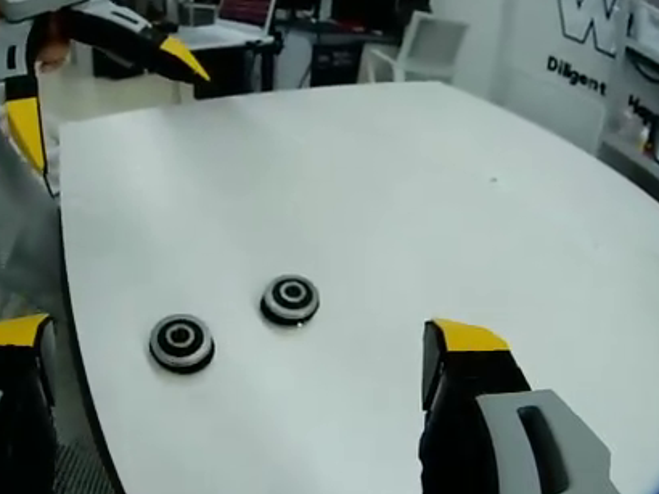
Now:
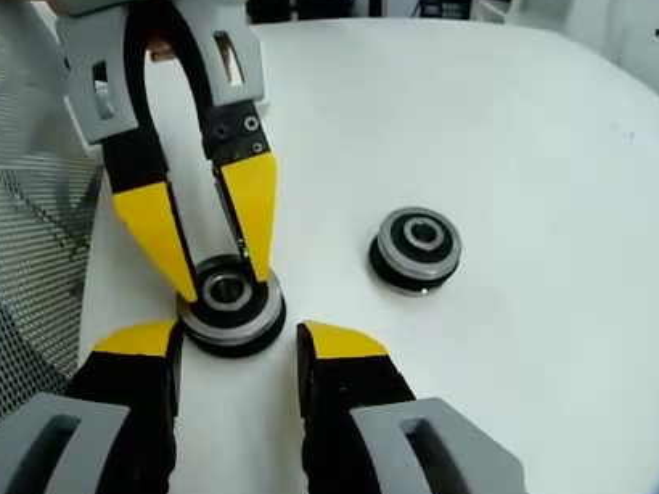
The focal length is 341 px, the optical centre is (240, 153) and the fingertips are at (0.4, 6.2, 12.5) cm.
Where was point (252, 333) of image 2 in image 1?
[195, 359]
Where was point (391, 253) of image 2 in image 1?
[272, 304]
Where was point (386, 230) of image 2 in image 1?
[269, 291]
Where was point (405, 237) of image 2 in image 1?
[281, 295]
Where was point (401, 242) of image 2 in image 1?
[278, 297]
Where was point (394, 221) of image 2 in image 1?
[274, 285]
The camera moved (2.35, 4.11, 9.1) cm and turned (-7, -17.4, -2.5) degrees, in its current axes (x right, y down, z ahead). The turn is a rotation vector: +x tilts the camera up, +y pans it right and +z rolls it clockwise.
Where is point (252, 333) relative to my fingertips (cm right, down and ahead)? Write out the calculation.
Match in image 1: (195, 359)
Lens distortion: too large to triangulate
Depth by eye ≈ 11.0 cm
Right of the camera ≈ 0.4 cm
Down from the camera ≈ 6.4 cm
From the fingertips = (right, down, depth) − fingertips = (0.4, 6.4, 11.0) − (0.4, 6.2, 12.5) = (0.0, 0.2, -1.5) cm
Between the fingers? yes
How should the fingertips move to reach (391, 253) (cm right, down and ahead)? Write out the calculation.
Match in image 1: (272, 304)
Lens distortion: too large to triangulate
Depth by eye ≈ 13.1 cm
Right of the camera ≈ 6.4 cm
Down from the camera ≈ 4.2 cm
From the fingertips = (right, down, depth) − fingertips = (6.4, 4.2, 13.1) − (0.4, 6.2, 12.5) = (6.0, -2.0, 0.6) cm
Between the fingers? no
